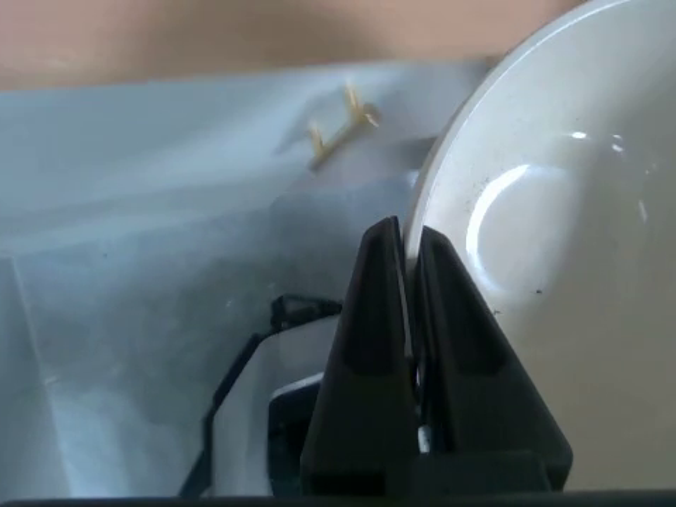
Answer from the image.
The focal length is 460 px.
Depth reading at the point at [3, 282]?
75.0 cm from the camera.
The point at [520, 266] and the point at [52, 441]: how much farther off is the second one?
Around 64.6 cm, I think.
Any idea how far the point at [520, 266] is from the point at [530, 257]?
Close to 0.5 cm.
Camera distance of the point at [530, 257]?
Around 16.2 cm.
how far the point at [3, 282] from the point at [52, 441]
Approximately 28.6 cm.
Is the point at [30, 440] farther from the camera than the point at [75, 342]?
no
